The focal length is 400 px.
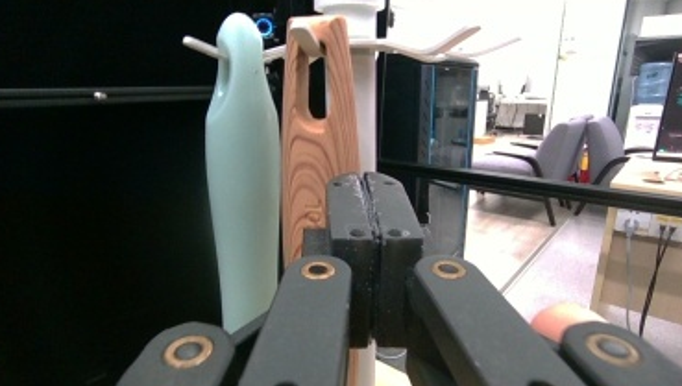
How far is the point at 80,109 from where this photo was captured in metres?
0.967

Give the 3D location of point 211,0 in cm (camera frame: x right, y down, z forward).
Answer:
(-38.8, -57.6, 119.7)

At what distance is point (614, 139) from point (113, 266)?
11.918ft

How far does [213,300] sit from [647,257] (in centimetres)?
141.6

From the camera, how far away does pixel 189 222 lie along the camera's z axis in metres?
1.271

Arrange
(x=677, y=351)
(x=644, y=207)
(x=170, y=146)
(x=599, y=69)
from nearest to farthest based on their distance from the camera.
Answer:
(x=644, y=207) < (x=170, y=146) < (x=677, y=351) < (x=599, y=69)

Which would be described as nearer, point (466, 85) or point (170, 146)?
point (170, 146)

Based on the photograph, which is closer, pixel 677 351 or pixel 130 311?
pixel 130 311

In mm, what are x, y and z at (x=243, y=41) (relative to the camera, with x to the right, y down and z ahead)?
(-30, -47, 124)

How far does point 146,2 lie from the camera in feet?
3.447

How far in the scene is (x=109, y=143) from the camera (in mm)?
1036

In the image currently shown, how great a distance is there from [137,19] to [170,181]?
0.448 metres

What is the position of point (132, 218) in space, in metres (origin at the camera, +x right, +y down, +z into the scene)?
(-0.591, 0.073, 1.125)

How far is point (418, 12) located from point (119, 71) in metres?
4.580

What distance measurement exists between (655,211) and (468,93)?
1068mm

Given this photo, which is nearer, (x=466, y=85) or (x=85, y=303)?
(x=85, y=303)

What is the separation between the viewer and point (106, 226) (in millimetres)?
1077

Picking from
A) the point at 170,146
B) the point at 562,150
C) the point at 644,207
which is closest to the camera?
the point at 644,207

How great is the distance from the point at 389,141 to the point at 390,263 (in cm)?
143.3

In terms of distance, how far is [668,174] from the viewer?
1.332m

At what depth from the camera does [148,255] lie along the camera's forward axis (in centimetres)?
118.5

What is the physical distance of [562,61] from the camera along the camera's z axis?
4162mm

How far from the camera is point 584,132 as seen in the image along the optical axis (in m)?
3.238
